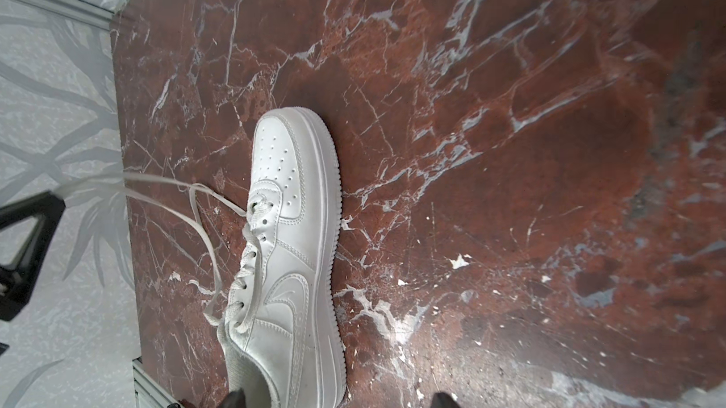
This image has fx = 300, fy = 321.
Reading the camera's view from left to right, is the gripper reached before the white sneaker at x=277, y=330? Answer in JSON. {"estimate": "no"}
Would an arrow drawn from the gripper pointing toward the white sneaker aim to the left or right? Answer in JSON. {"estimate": "left"}
